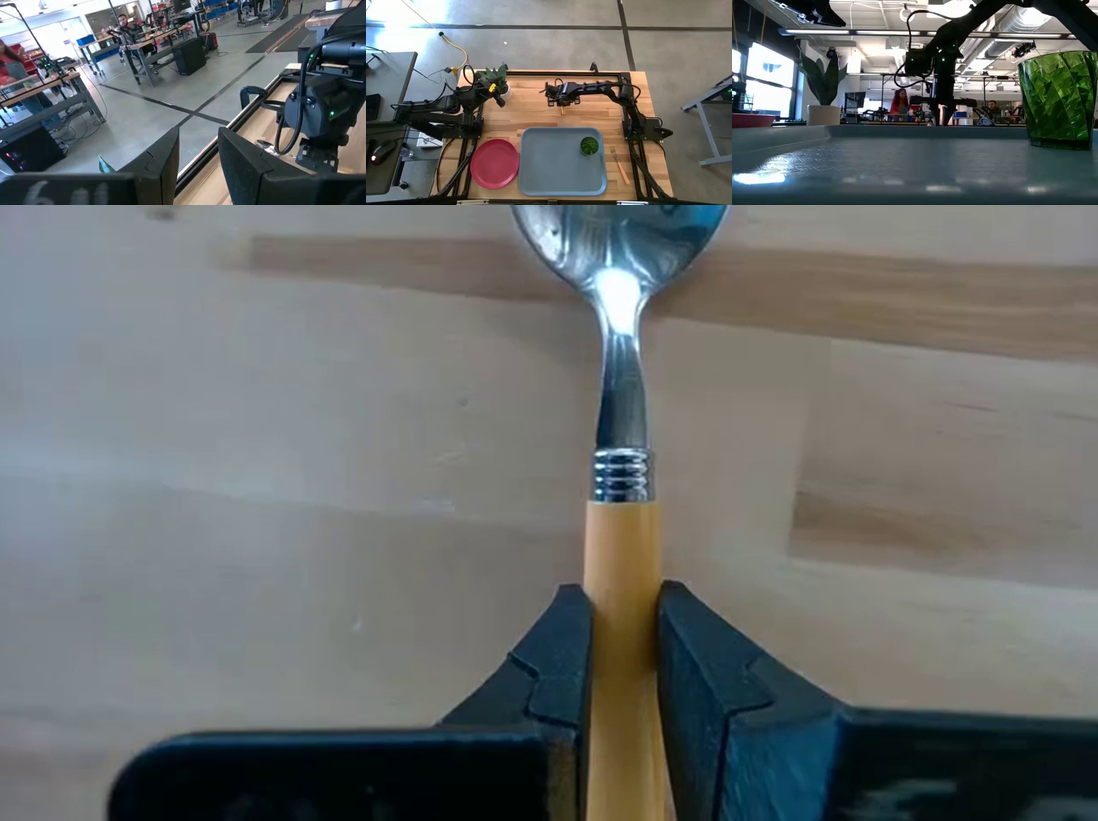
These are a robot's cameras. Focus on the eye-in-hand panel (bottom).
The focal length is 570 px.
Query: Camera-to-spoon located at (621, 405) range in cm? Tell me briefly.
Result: It's roughly 10.1 cm from the lens.
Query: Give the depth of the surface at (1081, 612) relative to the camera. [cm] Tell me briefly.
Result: Roughly 11.2 cm.
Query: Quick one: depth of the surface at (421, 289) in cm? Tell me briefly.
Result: It's 11.2 cm away.
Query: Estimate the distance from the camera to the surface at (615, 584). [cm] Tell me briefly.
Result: The depth is 9.8 cm.
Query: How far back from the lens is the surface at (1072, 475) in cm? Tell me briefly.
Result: 11.0 cm from the camera.
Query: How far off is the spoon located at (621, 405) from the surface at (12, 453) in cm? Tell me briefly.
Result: Around 12.6 cm, point to point.
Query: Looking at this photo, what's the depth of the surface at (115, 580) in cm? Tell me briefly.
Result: That's 12.2 cm.
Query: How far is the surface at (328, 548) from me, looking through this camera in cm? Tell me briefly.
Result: About 11.9 cm.
